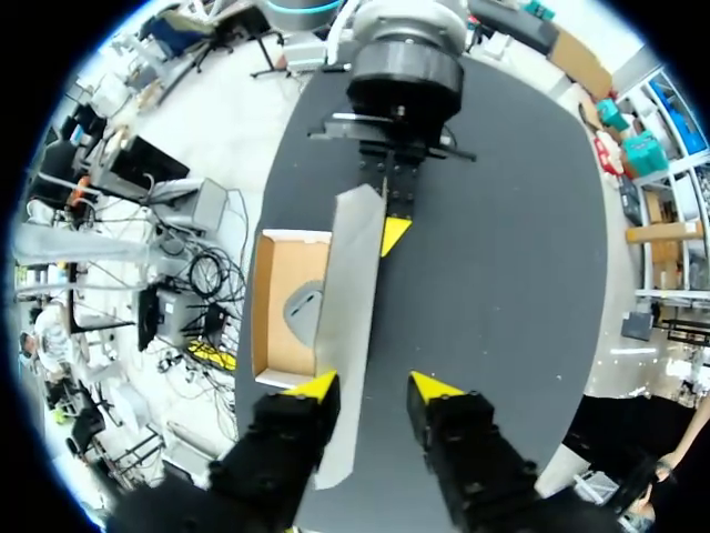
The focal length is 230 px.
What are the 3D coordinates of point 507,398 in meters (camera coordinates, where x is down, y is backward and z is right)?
(0.191, -0.310, 0.231)

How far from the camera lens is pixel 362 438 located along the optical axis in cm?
30.8

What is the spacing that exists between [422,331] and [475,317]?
0.08 meters

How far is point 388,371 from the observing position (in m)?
0.31

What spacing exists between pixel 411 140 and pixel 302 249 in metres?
0.21

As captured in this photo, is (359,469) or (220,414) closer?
(359,469)

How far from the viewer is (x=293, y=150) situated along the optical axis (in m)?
0.31

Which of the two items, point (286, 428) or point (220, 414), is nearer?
point (286, 428)

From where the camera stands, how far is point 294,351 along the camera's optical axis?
30.5cm

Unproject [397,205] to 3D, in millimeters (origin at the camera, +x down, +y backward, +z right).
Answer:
(-61, -171, 21)

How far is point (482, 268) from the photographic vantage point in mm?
310

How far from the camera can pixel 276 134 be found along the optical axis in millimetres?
1061

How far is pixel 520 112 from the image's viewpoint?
1.025 feet

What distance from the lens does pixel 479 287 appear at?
31.0cm

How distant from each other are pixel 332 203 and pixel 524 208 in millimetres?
310

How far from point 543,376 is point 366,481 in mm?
369

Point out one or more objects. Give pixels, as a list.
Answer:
- lid (350, 289)

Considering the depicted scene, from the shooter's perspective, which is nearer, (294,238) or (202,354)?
(294,238)
